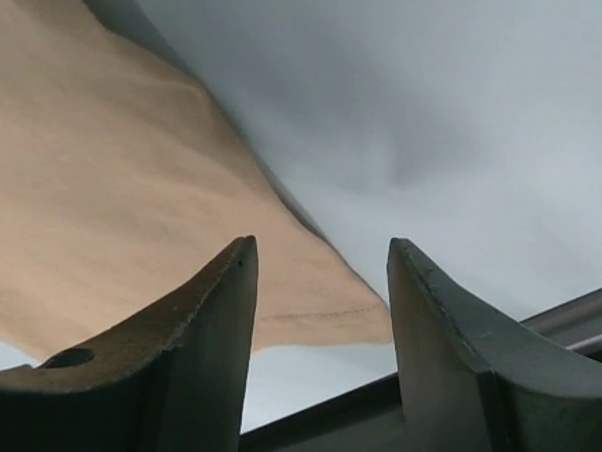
The surface at 374,77 appears at a camera distance of 0.140 m.
Comparing the surface at 448,235 and the surface at 113,125, the more distant object is the surface at 448,235.
Comparing the surface at 480,388 with the surface at 551,113, the nearer to the camera is the surface at 480,388.
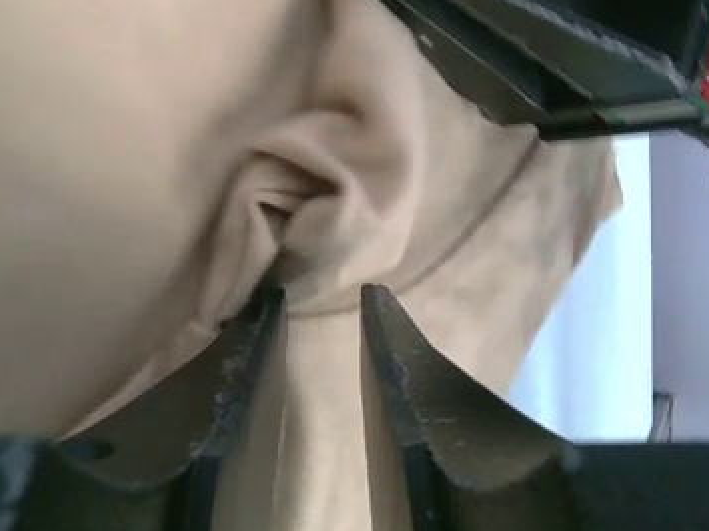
The surface at 16,90 appears at a camera distance of 0.095 m.
Comparing the surface at 188,262 and the surface at 382,76, the more distant object is the surface at 382,76.
Comparing the surface at 242,6 with the surface at 594,204, the nearer to the camera is the surface at 242,6.
